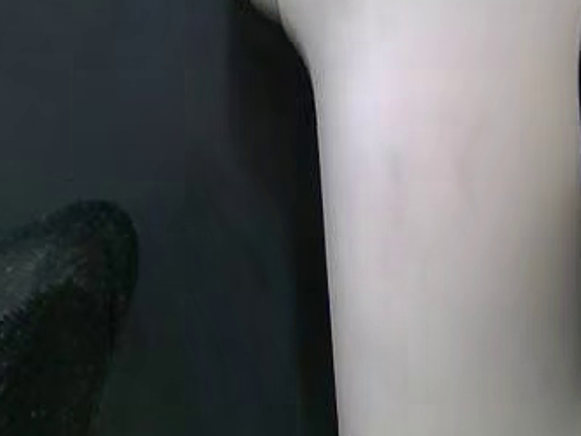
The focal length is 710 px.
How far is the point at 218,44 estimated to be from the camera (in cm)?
11.7

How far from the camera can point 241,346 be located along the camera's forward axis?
0.11 metres

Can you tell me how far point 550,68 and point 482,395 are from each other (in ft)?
0.12

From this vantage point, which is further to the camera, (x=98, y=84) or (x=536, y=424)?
(x=98, y=84)

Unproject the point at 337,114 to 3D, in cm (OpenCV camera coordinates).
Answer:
(0.5, -1.2, 8.2)

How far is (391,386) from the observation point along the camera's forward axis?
0.08m

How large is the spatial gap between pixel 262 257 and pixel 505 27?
0.184 ft

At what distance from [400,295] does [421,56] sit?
0.03 metres

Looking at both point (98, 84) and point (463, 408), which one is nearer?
point (463, 408)

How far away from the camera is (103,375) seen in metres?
0.09

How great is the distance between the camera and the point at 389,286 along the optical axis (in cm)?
8.1

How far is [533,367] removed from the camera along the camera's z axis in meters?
0.08

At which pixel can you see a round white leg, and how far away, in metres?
[463,258], 0.077 metres

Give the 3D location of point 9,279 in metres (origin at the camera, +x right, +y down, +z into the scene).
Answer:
(-0.028, 0.006, 0.072)

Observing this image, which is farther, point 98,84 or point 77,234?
point 98,84

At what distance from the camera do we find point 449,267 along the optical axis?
0.08m

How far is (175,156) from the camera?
11.5 cm

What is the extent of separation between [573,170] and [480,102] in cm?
1.4
